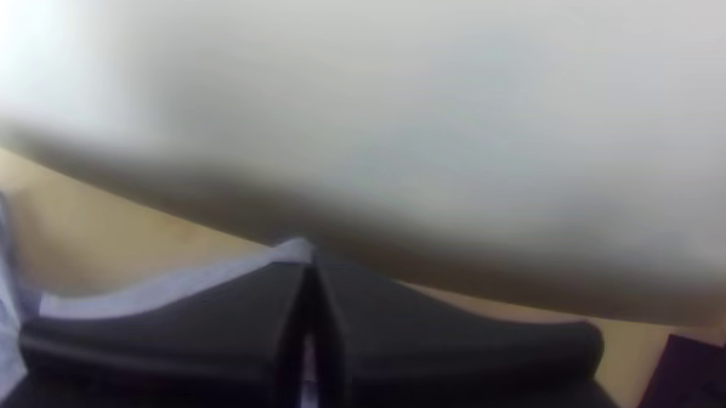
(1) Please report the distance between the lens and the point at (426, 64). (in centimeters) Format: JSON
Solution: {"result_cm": 31}
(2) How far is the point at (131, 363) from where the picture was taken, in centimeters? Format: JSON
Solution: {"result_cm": 4}
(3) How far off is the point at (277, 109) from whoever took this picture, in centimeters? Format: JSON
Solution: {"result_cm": 38}
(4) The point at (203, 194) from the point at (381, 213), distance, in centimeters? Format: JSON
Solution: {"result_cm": 23}
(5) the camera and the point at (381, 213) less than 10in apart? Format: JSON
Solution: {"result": false}
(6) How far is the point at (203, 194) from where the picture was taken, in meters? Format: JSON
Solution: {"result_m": 0.50}
